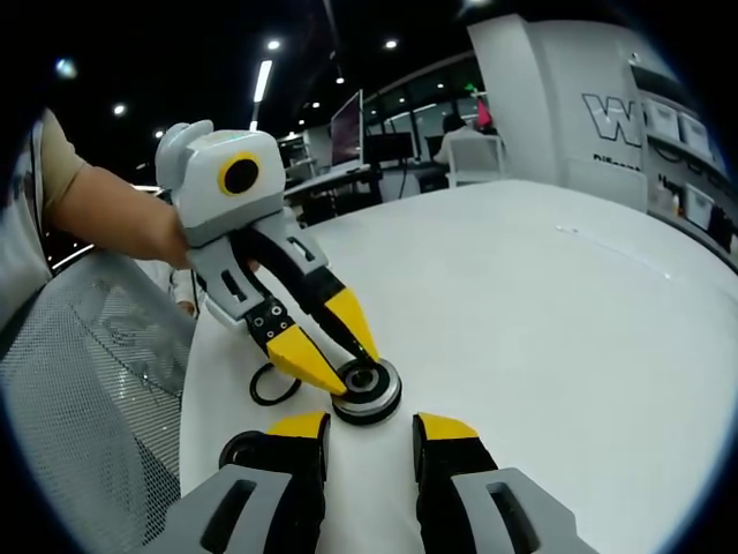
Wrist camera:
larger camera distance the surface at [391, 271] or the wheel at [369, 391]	surface at [391, 271]
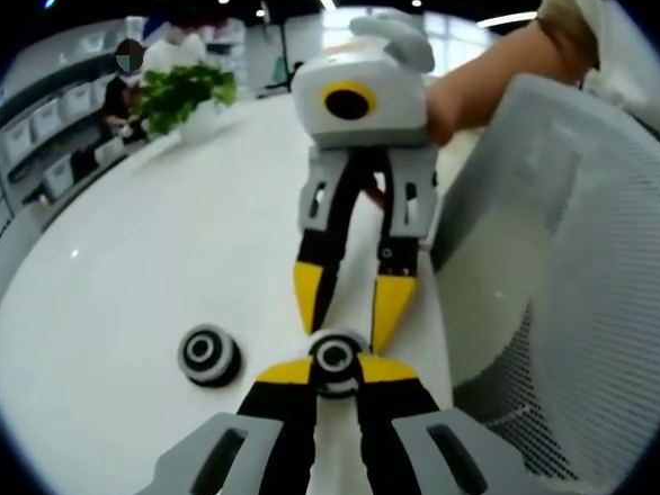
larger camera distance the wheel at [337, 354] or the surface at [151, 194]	surface at [151, 194]
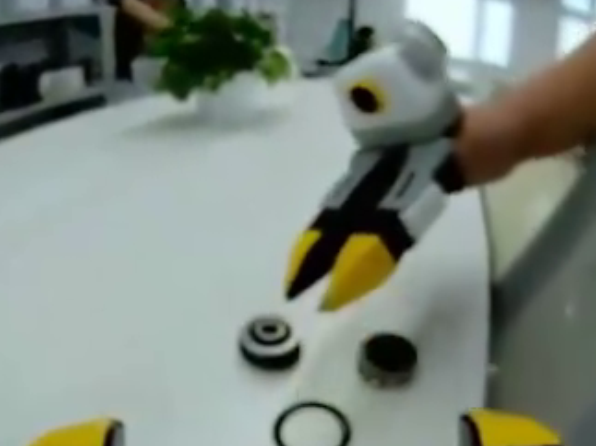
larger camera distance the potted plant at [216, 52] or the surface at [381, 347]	potted plant at [216, 52]
